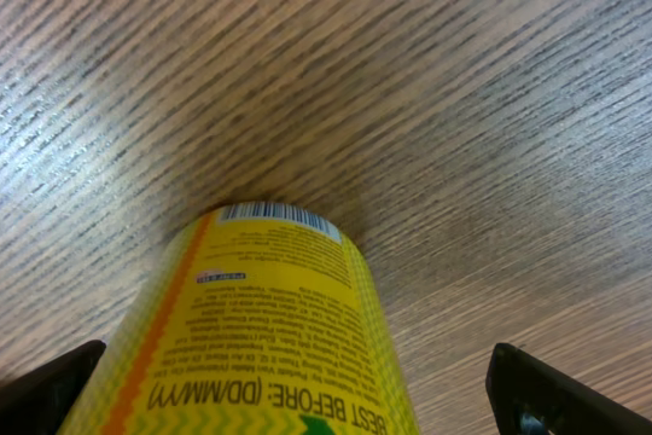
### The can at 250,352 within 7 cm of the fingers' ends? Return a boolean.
True

